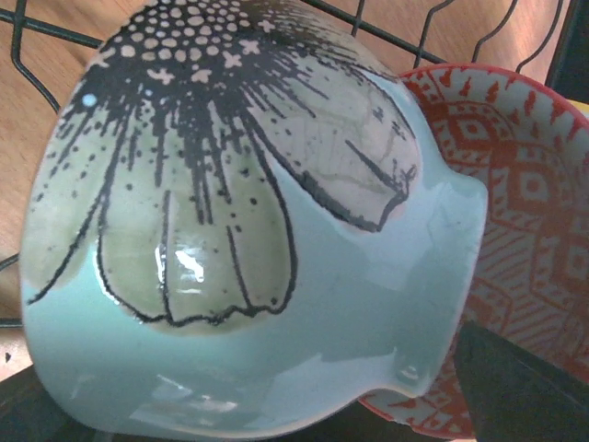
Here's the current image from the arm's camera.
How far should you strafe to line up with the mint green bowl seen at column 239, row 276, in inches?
0.4 in to the left.
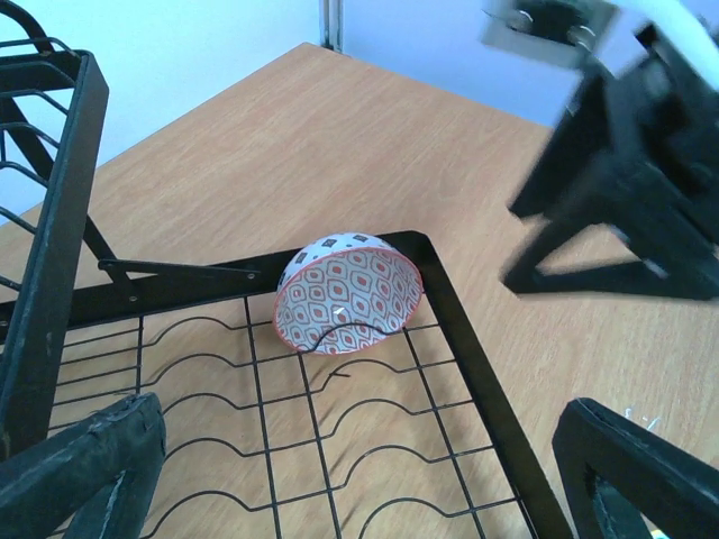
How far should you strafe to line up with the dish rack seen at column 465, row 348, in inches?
3.2 in to the right.
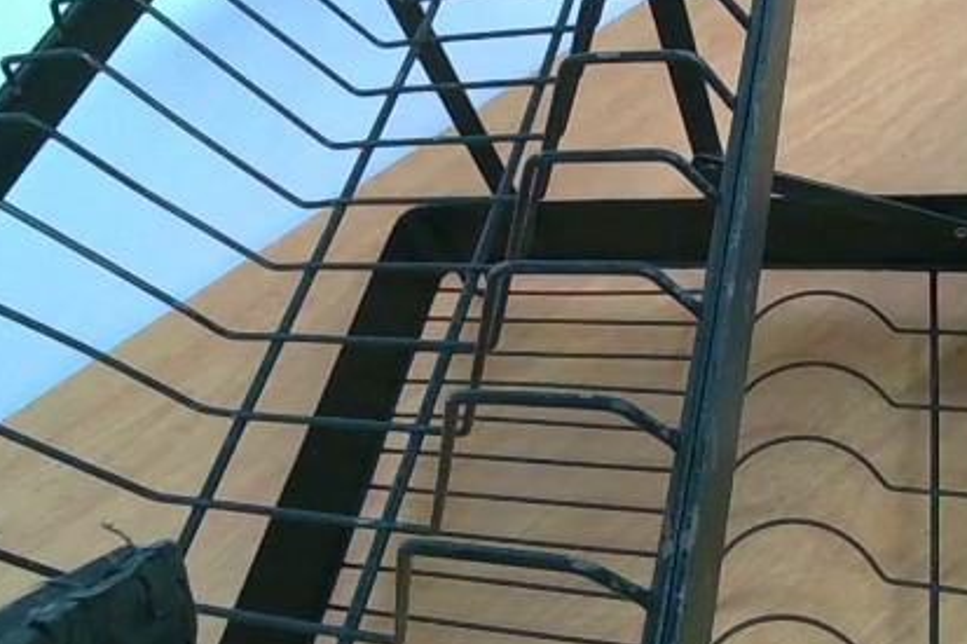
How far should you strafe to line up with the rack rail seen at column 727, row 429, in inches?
0.6 in to the right.
